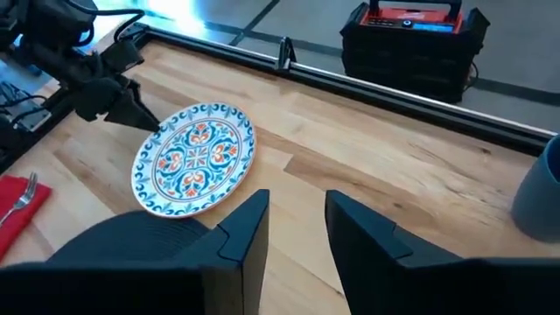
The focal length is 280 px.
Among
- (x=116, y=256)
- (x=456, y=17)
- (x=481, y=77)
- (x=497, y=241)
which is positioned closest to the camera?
(x=497, y=241)

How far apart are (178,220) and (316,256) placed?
0.196 m

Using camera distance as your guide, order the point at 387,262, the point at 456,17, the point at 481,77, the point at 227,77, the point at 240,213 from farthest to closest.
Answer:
the point at 481,77, the point at 456,17, the point at 227,77, the point at 240,213, the point at 387,262

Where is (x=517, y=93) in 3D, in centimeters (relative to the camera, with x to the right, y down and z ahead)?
(103.6, -27.9, 122.0)

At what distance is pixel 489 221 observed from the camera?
0.297 m

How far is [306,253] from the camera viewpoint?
1.076 feet

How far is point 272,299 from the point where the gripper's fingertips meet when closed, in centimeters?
24.4

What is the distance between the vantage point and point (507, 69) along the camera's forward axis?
1293 mm

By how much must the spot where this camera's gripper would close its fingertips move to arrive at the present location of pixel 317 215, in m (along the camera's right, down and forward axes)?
(0.037, 0.052, 0.240)

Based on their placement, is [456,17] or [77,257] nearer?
[77,257]

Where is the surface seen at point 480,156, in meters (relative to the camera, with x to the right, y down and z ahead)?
(0.240, -0.002, 0.335)

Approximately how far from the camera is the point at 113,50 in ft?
1.378

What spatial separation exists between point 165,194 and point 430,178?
0.355m

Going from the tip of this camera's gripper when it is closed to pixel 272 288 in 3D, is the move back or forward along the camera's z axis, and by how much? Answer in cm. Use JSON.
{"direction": "forward", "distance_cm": 20.8}

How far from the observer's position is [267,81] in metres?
0.500

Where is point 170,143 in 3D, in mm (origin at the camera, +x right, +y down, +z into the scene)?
(-178, -24, 470)

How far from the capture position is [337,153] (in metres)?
0.388

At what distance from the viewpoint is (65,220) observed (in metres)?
0.451

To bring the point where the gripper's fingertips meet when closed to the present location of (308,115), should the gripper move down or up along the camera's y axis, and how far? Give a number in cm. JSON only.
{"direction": "up", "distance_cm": 8.2}

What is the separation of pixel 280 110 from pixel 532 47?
1.533 meters

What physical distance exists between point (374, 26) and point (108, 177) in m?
1.082

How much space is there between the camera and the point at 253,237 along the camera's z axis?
6.9 centimetres

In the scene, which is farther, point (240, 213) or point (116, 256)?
point (116, 256)

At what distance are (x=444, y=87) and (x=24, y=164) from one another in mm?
1378

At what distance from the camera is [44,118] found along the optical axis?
59.0 centimetres

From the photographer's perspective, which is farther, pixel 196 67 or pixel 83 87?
pixel 196 67

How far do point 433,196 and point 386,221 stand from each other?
0.953 feet
